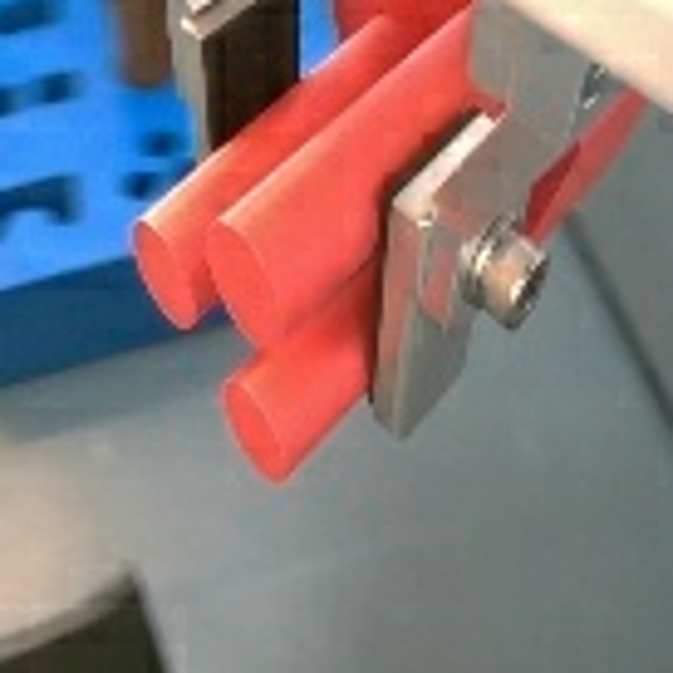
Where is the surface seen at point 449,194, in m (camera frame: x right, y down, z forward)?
(0.015, -0.014, 0.107)

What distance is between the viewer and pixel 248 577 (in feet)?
1.105

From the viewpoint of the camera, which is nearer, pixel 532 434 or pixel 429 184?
pixel 429 184

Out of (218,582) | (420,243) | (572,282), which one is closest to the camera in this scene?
(420,243)

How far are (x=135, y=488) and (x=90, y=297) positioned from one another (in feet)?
0.250

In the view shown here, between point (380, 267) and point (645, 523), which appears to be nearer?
point (380, 267)

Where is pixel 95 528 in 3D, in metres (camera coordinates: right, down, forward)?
(-0.113, 0.068, 0.350)

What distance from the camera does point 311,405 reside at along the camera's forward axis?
0.124 metres

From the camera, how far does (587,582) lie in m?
0.335

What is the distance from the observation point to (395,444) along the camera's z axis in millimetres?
374

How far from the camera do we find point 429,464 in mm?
368

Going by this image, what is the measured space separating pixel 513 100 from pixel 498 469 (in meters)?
0.272

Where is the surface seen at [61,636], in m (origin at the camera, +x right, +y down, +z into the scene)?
(-0.097, 0.079, 0.259)

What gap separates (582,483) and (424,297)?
0.276 m

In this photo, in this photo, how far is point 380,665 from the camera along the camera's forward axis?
0.315 m

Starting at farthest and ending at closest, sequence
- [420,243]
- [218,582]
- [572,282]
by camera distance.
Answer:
[572,282]
[218,582]
[420,243]

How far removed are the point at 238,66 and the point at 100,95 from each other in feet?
1.088

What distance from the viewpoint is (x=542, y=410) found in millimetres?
384

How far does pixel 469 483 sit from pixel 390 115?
0.862ft

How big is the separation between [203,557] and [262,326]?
0.250m

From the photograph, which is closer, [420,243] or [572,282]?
[420,243]

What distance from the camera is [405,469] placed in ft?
1.202

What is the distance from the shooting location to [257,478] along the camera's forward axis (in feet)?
1.195
